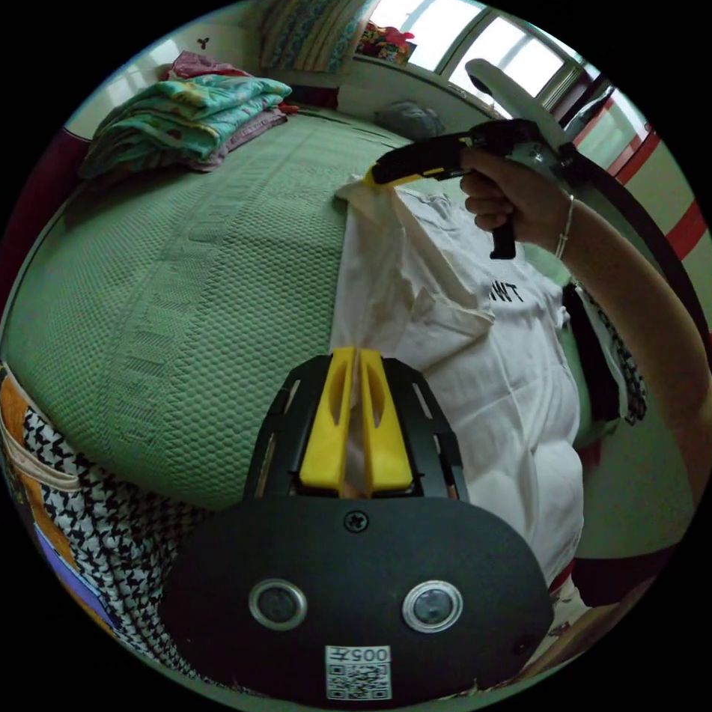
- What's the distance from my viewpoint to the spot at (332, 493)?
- 0.060 m.
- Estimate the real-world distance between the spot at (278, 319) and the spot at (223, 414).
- 0.087 m.
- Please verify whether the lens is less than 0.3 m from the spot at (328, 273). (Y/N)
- Y.
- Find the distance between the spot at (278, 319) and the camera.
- 0.169 m.
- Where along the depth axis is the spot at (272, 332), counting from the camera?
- 0.164 m.
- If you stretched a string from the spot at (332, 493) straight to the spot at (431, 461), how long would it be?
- 0.036 m.
